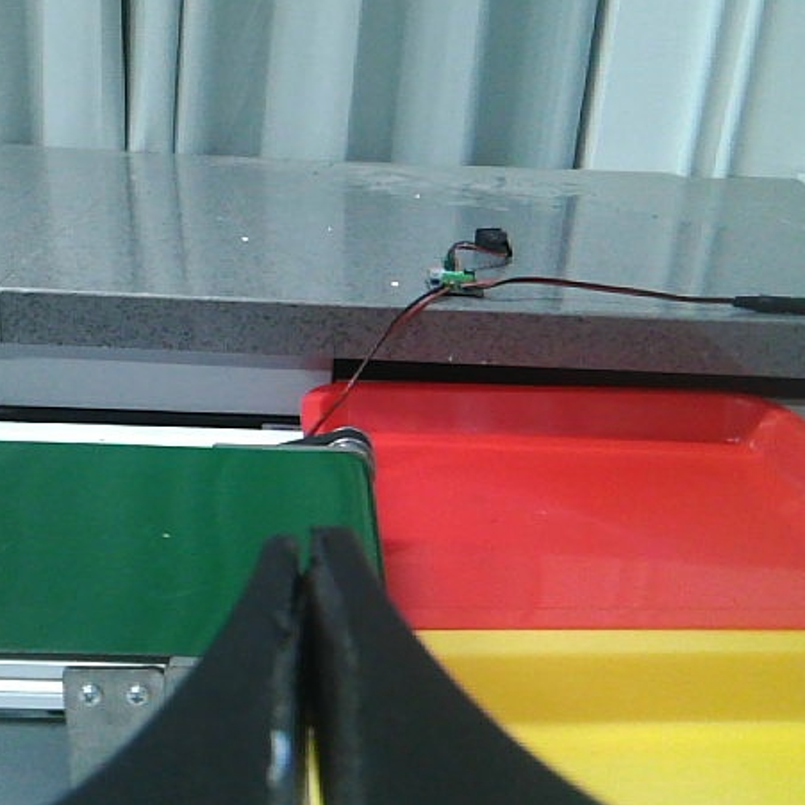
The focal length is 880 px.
State whether the yellow plastic tray at 663,713 appears left or right of the gripper.

Easy: right.

hmm, the red plastic tray at 591,509... left of my hand or right?

Right!

Distance the end effector must still advance to draw even with the yellow plastic tray at 663,713?

Approximately 19.0 centimetres.

